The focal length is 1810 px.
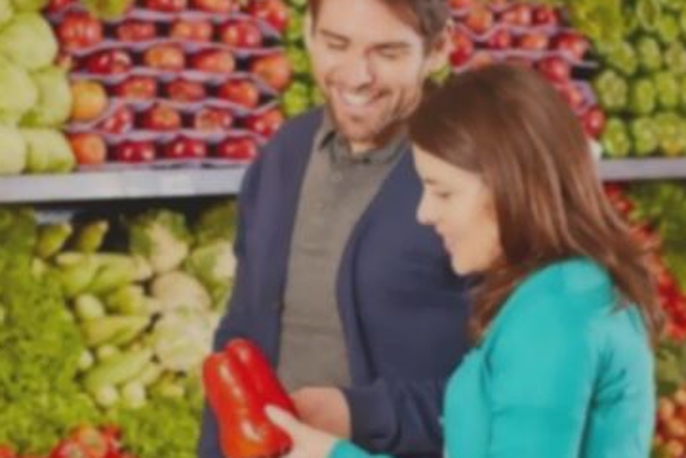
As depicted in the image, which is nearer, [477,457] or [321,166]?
[477,457]

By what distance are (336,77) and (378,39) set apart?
0.08 m

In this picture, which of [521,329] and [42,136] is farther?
[42,136]

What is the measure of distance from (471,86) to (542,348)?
12.7 inches

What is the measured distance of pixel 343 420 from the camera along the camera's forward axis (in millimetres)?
2418

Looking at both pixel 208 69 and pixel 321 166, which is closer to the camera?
pixel 321 166

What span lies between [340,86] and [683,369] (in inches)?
80.0

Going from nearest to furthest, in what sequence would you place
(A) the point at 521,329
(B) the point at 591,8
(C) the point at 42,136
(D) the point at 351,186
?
(A) the point at 521,329 → (D) the point at 351,186 → (C) the point at 42,136 → (B) the point at 591,8

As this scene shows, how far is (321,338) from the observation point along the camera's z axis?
8.40 feet

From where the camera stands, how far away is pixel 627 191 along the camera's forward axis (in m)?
4.62

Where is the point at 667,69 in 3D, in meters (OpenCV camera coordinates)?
(0.80, -0.39, 4.47)

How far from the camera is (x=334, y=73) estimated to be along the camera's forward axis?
8.14ft

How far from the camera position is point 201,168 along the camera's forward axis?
3.48 metres

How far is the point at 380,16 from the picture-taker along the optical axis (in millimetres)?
2447

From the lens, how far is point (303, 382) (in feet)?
8.47

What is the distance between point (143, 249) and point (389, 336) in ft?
4.30

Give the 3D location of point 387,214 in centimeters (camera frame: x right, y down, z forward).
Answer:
(6, -2, 247)

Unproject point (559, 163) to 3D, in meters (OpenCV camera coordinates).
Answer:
(0.24, -0.07, 2.04)

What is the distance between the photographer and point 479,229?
6.75ft

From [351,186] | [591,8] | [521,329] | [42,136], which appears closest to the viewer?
[521,329]

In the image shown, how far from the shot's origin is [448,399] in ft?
6.89

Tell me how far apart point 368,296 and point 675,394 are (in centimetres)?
190

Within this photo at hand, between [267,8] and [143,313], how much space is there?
26.0 inches
